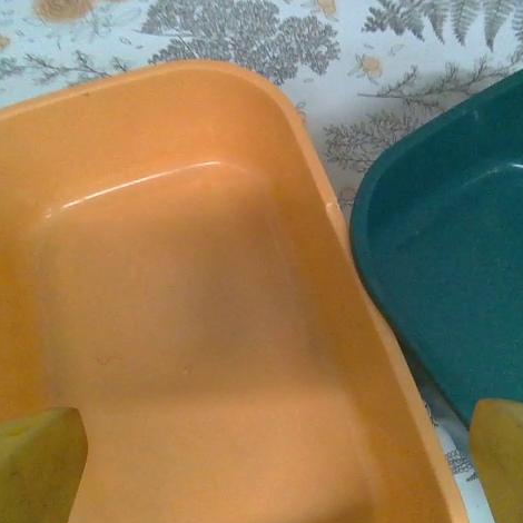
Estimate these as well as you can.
If the teal tray at (485,217) is the target, which direction of camera turn would worsen the aim, right or left? Answer: left
Imagine wiping the image blank with a sideways stroke beginning at the right border. Does the orange tray at (129,258) vanish ahead of the centre point? Answer: no
If you faced the camera, which of your ears, left or right, would be farther from the teal tray at (485,217)? Answer: right
